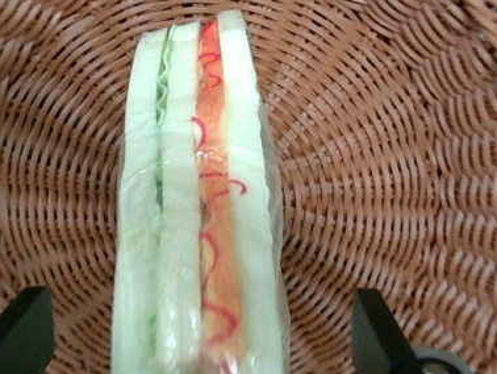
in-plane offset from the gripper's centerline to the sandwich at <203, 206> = Left: 0.000 m, up: 0.032 m.
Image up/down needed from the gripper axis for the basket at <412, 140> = Up.
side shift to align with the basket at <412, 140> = Right: 0.093 m.
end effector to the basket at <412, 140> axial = 0.086 m.
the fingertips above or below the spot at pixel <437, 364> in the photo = Above.
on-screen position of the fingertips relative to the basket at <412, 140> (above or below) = Below.
